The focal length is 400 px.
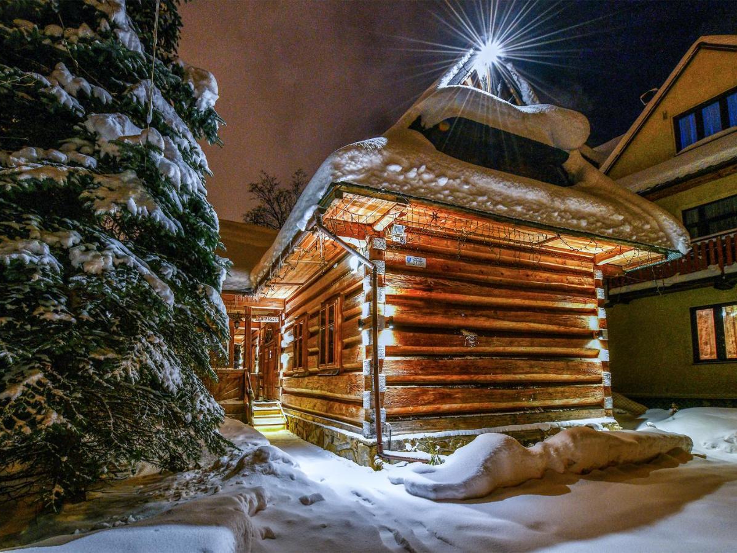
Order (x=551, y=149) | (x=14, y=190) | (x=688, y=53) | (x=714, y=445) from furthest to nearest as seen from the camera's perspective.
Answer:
1. (x=688, y=53)
2. (x=551, y=149)
3. (x=714, y=445)
4. (x=14, y=190)

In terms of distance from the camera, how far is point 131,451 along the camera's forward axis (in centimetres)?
385

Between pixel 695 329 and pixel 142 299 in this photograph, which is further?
pixel 695 329

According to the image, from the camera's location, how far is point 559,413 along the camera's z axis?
331 inches

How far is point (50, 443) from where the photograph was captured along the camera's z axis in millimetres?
3706

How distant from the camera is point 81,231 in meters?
3.77

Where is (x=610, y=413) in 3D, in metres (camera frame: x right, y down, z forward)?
(5.49, 3.09, 9.05)

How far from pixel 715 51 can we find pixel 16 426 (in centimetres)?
2199

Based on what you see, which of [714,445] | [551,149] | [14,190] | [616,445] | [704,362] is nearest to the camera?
[14,190]

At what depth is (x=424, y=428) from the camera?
694 centimetres

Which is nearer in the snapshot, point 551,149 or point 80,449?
point 80,449

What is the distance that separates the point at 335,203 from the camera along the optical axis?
6.06 meters

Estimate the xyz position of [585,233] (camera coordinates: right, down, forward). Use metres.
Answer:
(4.05, -0.81, 7.46)

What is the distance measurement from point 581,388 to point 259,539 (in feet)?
25.9

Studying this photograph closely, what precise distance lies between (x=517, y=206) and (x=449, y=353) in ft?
9.57

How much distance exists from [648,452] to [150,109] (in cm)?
831

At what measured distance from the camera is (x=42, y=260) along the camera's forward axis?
10.8 ft

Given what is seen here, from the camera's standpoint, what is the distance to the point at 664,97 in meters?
16.7

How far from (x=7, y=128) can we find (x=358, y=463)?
6.42m

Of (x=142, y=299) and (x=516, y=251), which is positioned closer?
(x=142, y=299)

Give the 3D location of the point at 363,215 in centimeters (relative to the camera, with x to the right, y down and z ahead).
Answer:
(-8, -101, 676)

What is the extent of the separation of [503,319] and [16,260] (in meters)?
7.45

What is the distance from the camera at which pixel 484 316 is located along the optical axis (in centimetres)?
796
